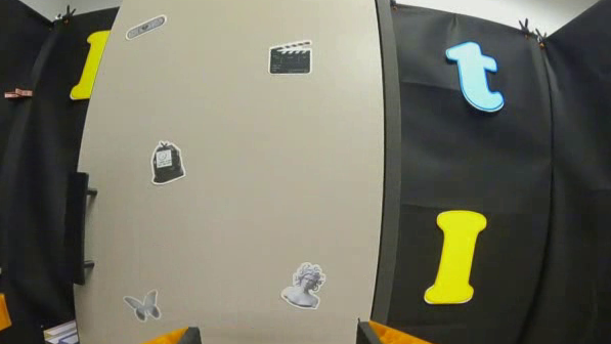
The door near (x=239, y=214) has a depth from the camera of 29.8 centimeters.
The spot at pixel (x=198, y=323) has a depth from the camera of 28.5 centimeters.
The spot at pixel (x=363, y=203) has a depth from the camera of 28.3 centimeters.
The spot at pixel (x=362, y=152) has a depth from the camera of 29.1 centimeters.
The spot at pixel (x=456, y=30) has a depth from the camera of 88.1 centimeters.
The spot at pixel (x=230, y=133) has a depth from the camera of 31.3 centimeters.
